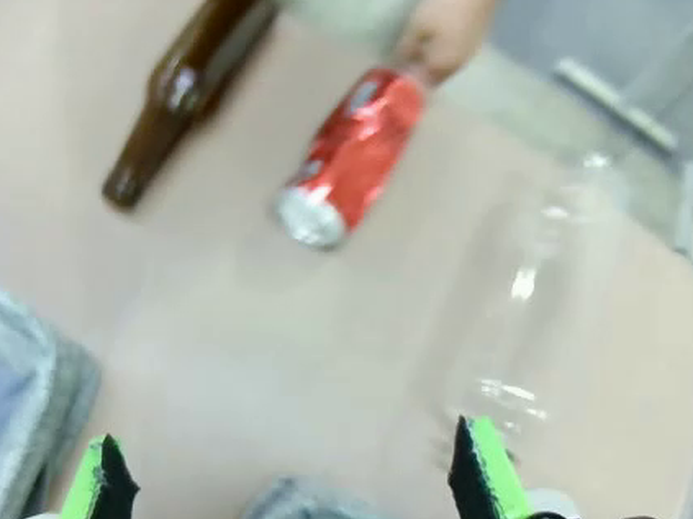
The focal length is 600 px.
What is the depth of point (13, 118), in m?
0.380
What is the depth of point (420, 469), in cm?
37.2
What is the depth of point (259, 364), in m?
0.373
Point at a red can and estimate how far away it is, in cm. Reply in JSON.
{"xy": [354, 153], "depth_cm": 38.2}
